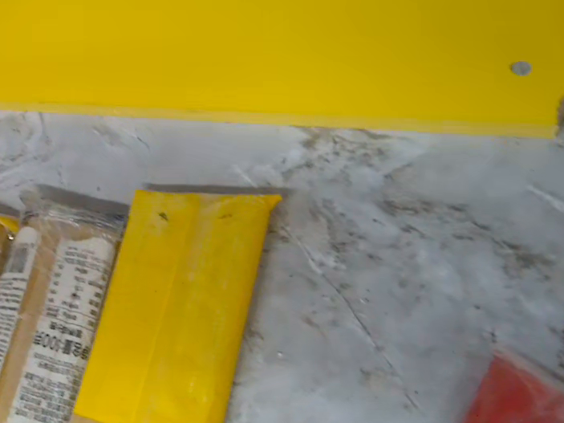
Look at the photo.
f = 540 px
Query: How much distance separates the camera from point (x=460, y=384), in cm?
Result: 31.3 centimetres.
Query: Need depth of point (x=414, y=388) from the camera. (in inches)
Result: 12.3 inches.
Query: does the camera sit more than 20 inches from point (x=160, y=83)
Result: Nope.
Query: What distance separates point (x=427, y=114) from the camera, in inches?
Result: 14.6 inches.
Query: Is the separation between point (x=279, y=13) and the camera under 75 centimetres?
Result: Yep.
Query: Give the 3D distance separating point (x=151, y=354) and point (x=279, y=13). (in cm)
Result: 24.2 centimetres.
